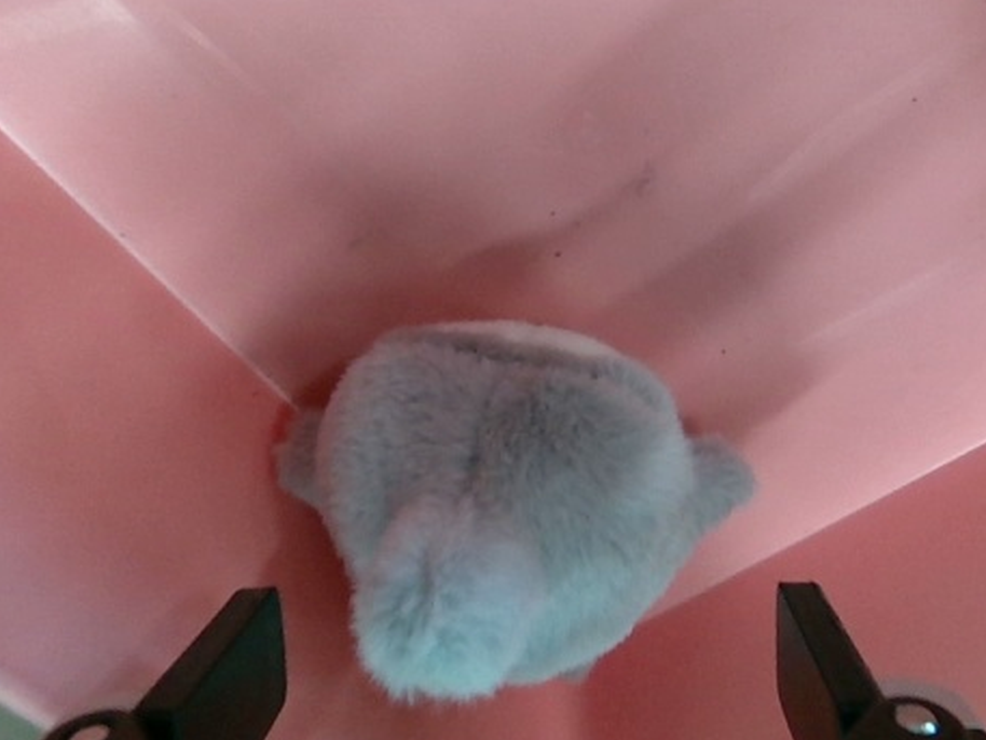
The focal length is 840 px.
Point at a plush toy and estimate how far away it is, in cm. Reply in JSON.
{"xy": [510, 486], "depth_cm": 16.0}
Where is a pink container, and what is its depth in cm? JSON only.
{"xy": [836, 91], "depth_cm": 19.6}
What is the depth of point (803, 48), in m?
0.19
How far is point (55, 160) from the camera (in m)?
0.19
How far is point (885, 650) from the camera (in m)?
0.23
